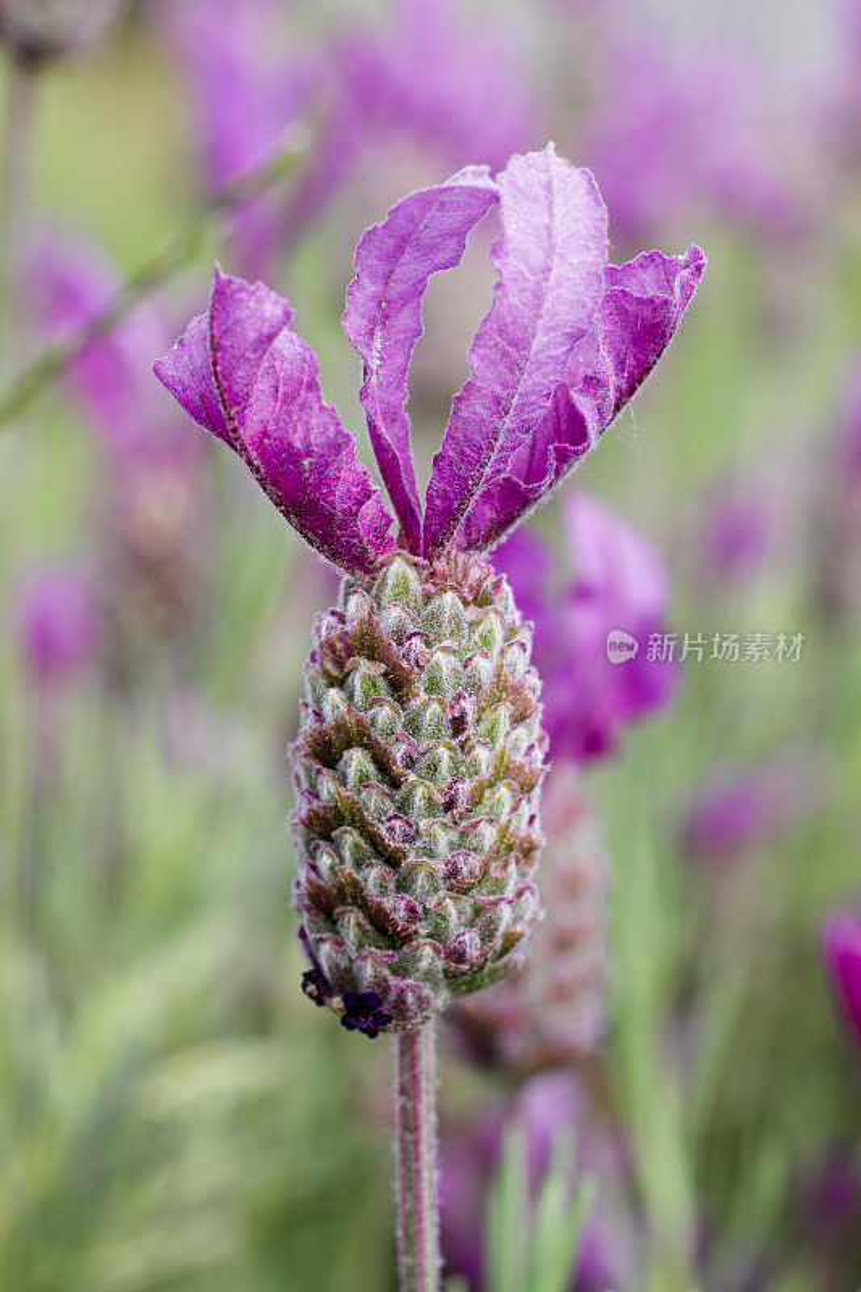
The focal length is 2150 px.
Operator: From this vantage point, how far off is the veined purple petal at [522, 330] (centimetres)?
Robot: 11.9 centimetres
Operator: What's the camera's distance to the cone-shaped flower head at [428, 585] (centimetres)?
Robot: 12.2 centimetres
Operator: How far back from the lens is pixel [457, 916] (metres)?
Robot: 0.120 metres
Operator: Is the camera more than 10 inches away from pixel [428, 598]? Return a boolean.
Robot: False
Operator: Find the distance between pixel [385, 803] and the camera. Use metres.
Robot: 0.119 metres
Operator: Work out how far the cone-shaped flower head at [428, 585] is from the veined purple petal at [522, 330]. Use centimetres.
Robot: 1.5 centimetres
